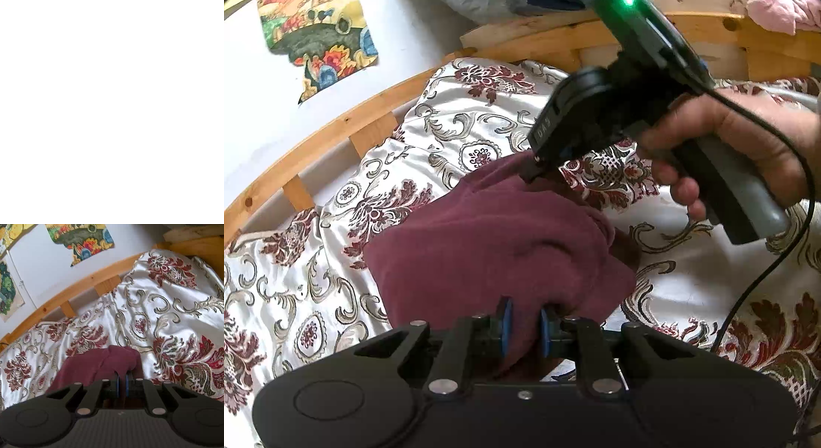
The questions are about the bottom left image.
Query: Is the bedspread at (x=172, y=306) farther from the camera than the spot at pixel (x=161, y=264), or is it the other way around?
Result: spot at pixel (x=161, y=264)
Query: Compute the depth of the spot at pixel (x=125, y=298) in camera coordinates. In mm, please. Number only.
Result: 383
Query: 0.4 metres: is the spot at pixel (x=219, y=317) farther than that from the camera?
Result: No.
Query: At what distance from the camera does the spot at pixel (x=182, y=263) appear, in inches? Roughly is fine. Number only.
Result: 12
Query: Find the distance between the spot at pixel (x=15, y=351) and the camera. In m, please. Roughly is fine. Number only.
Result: 0.50
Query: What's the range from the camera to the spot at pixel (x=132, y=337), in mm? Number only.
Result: 302
